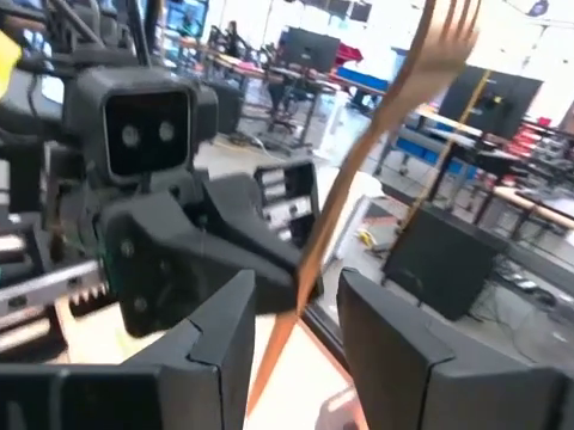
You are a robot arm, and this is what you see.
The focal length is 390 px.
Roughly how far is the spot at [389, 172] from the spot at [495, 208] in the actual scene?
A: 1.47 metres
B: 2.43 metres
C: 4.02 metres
B
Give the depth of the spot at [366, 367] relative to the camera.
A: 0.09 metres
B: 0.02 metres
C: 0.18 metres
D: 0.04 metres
A
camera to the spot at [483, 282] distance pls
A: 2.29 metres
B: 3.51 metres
A
